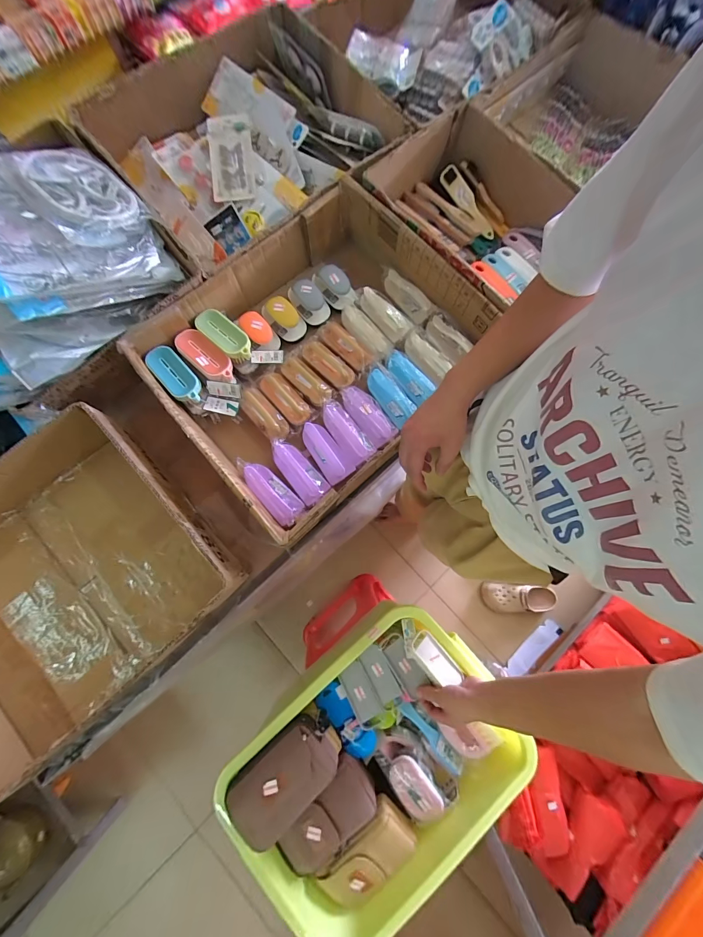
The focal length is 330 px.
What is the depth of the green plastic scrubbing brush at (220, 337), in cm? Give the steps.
Edges: (199, 313), (250, 359)
Actual span parallel to the image plane ~ 14.2 cm
Span in pixels = sqrt((250 - 199)**2 + (359 - 313)**2) = 69 px
Distance = focal length * actual span / span in pixels = 330 * 14.2 / 69 = 67.9 cm
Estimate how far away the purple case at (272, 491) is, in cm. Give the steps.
Edges: (241, 462), (296, 521)
Actual span parallel to the image plane ~ 15.5 cm
Span in pixels = sqrt((296 - 241)**2 + (521 - 462)**2) = 81 px
Distance = focal length * actual span / span in pixels = 330 * 15.5 / 81 = 63.1 cm
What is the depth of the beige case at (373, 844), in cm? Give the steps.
Edges: (403, 813), (335, 904)
Actual span parallel to the image plane ~ 20.2 cm
Span in pixels = sqrt((403 - 335)**2 + (904 - 813)**2) = 114 px
Distance = focal length * actual span / span in pixels = 330 * 20.2 / 114 = 58.5 cm
